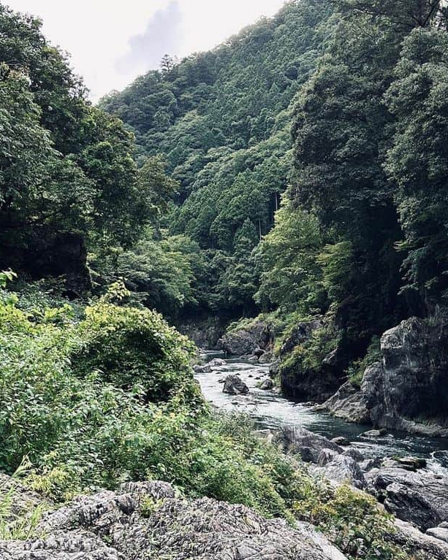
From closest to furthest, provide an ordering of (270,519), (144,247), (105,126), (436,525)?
(270,519) < (436,525) < (105,126) < (144,247)

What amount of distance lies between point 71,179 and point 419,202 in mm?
12387

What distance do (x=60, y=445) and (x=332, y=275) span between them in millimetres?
27228

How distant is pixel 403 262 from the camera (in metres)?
23.4

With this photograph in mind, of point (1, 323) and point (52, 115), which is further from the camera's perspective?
point (52, 115)

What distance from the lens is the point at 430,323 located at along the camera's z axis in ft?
74.6

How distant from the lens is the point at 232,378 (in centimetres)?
3115

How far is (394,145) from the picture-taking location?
23.2 meters

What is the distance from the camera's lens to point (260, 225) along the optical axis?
74.9m

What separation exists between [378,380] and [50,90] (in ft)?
60.6

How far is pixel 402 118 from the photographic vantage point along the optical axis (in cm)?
2178

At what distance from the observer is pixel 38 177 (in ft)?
56.7

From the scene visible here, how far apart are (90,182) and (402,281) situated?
16300mm

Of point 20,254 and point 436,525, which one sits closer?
point 436,525

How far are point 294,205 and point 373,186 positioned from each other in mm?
4985

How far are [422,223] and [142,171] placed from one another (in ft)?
42.1

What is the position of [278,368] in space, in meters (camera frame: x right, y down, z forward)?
(3.39, 5.27, 34.51)

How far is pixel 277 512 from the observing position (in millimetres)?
7735

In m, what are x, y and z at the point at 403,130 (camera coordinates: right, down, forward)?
(7.17, -5.98, 21.36)

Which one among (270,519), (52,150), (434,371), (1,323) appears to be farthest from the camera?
(434,371)

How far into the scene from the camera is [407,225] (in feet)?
66.6

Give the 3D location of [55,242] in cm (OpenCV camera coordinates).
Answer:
(-674, -160, 2276)

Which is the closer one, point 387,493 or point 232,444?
point 232,444
